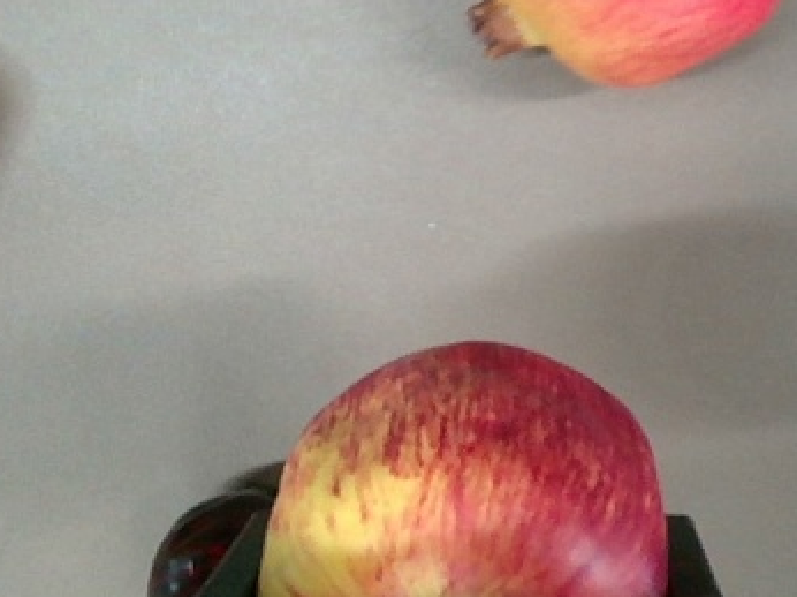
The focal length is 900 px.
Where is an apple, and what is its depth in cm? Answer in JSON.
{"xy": [466, 563], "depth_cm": 12.0}
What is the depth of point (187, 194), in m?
0.282
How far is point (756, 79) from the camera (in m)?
0.273
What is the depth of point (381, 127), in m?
0.277
